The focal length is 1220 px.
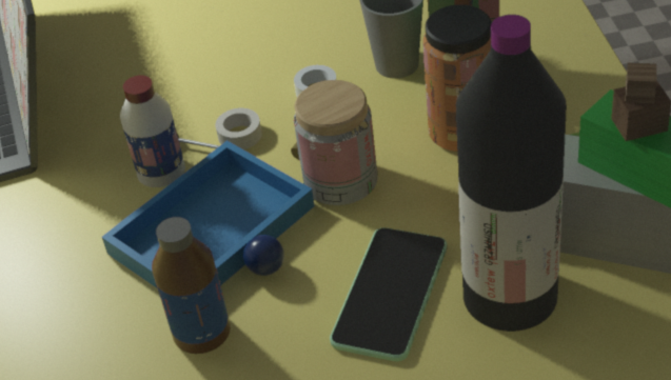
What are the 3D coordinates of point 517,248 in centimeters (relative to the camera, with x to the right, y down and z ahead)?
(15.4, 5.0, 103.2)

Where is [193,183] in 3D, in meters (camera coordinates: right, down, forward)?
(-0.149, -0.007, 1.275)

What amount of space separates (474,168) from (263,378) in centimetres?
28.1

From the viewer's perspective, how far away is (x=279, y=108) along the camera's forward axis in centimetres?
136.8

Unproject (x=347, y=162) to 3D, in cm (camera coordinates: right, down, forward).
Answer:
(1.1, -2.7, 120.1)

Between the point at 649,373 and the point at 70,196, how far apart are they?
24.62 inches

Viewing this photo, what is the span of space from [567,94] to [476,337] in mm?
355

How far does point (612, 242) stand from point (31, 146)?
0.62 meters

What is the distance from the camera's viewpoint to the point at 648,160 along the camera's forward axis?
1.05 metres

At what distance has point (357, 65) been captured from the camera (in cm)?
141.0

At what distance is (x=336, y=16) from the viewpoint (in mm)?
1484

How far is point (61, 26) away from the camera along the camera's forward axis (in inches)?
60.08

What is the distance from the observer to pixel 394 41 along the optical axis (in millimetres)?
1342

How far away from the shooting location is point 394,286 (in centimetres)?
115.0

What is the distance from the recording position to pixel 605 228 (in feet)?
3.71

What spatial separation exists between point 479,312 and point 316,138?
23.3 cm

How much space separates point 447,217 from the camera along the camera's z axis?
122.1 cm
